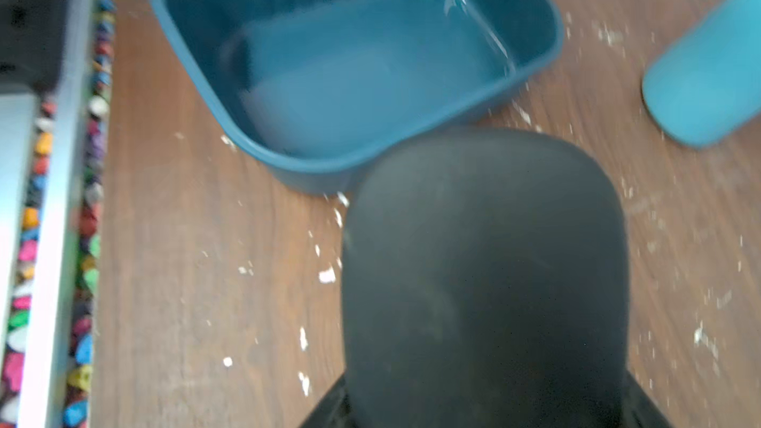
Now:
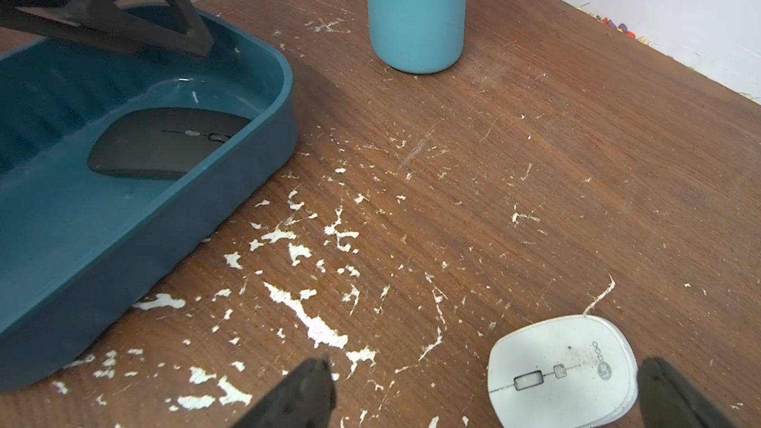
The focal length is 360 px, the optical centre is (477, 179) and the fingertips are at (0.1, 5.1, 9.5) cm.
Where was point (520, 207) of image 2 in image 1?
[705, 328]
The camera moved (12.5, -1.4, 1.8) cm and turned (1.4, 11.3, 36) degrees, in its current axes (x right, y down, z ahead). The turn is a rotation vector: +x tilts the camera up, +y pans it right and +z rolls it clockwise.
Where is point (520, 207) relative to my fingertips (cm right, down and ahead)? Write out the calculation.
Same point in image 1: (705, 328)
Lens distortion: small
With the camera's turn undone = (705, 328) rotated by (-1.4, -11.3, -36) degrees = (660, 195)
Disparity in x = 660 - 520 = 140 px
Pixels from centre = 660 - 477 = 183 px
Depth = (focal length * move right - pixels from centre * move ahead) / disparity = (360 * 12.5 - 183 * 1.8) / 140 = (4500 - 329.4) / 140 = 4170.6 / 140 = 29.8 cm
Right of the camera ≈ 3.6 cm
Down from the camera ≈ 2.1 cm
From the fingertips = (right, down, depth) - fingertips = (3.6, 2.1, 29.8) - (0.1, 5.1, 9.5) = (3.5, -3.0, 20.3) cm
Would closing now pinch that exact spot? no
